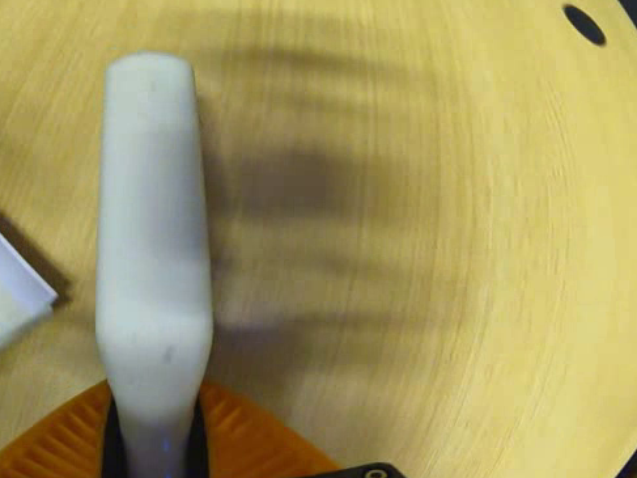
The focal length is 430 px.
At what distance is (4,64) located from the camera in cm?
16.6

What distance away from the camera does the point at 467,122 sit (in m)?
0.204

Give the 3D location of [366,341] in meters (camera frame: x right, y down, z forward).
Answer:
(0.022, 0.044, 0.169)

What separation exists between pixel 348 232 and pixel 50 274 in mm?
124

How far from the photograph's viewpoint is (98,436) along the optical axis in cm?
9.2

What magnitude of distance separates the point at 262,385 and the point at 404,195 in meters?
0.105

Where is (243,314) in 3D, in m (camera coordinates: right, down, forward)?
(-0.027, 0.032, 0.162)

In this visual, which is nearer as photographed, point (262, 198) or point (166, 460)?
point (166, 460)

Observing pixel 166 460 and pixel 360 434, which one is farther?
pixel 360 434

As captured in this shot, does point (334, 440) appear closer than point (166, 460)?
No

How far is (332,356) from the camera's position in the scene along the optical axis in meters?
0.165

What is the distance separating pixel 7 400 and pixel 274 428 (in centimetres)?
11.5

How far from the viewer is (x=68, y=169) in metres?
0.161

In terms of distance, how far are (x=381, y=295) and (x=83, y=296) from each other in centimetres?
12.0

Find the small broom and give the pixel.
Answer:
(152, 211)

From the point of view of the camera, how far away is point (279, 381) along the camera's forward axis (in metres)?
0.159

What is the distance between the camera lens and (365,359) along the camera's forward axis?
16.8cm

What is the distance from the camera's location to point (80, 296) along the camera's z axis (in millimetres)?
149
